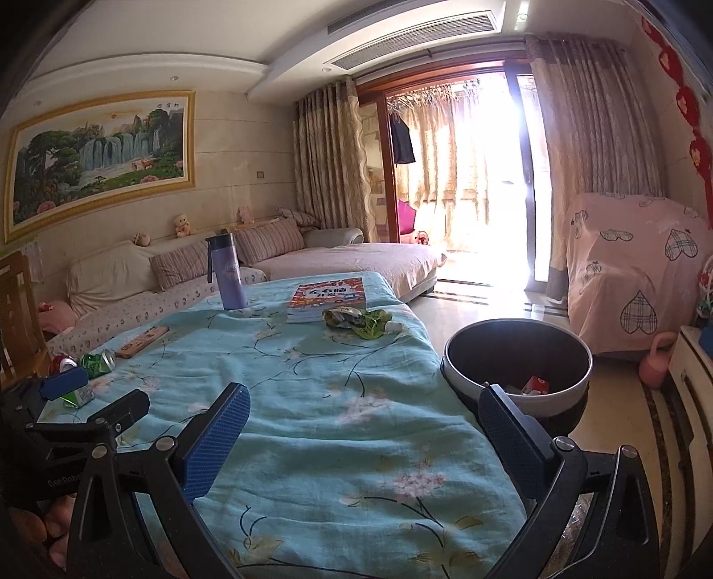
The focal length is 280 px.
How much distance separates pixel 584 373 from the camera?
0.244m

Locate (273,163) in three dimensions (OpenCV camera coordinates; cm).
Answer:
(-103.7, -165.6, 277.4)

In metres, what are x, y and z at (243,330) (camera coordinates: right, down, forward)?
(-0.246, 0.051, 0.529)

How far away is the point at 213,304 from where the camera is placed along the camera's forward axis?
727 mm

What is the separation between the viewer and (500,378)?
406mm

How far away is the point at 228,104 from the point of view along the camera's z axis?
2.118 m

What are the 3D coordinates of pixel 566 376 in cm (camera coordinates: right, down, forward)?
(28.9, 10.1, 30.1)

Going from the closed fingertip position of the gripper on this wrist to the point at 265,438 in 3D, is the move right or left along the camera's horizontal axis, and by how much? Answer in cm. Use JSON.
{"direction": "left", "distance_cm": 9.8}

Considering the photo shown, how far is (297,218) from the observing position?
9.163 ft

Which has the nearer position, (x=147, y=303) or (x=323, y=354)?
(x=323, y=354)

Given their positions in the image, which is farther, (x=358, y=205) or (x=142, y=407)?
(x=358, y=205)

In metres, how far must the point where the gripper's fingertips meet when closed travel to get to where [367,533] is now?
0.123

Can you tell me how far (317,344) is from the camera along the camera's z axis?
44.2cm

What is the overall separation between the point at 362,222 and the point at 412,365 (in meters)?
2.507

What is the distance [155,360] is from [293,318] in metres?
0.303

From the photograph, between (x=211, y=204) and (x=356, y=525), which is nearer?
(x=356, y=525)

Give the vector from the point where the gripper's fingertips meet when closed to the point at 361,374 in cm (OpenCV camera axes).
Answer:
(-0.2, 5.1, 21.0)

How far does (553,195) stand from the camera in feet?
5.069

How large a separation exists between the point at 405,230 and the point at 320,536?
3.725 meters

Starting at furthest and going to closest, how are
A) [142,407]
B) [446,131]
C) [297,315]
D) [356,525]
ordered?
[446,131]
[297,315]
[356,525]
[142,407]

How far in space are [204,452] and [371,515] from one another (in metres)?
0.152

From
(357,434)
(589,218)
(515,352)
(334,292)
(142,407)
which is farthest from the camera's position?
(589,218)

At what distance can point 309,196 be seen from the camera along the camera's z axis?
2.986 metres

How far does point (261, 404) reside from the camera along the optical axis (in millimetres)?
301

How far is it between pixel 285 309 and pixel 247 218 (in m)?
2.464

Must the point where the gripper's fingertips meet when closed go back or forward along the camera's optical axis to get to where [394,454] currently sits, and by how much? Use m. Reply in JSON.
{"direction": "forward", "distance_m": 0.083}

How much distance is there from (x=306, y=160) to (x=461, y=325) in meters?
2.518
